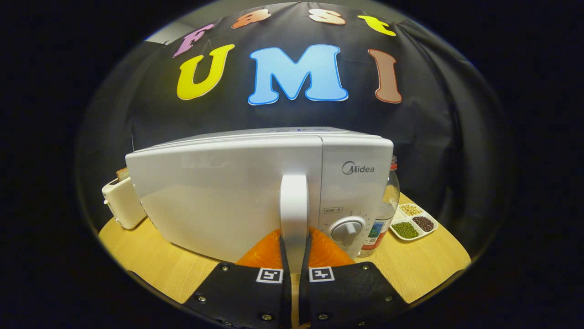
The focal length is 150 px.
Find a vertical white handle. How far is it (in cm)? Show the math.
Location: (294, 214)
Edge pixels: (280, 224), (307, 223)
Apparent size = sqrt((307 - 280)**2 + (224 - 223)**2) = 27 px
Actual size ~ 2.0 cm
Depth = focal length * actual size / apparent size = 150 * 2.0 / 27 = 11.1 cm
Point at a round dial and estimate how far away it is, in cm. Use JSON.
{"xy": [348, 229], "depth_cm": 13.5}
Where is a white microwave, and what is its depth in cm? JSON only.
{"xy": [228, 192], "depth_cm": 12.6}
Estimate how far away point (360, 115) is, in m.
0.461
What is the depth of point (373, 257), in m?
0.213
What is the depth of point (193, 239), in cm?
16.6
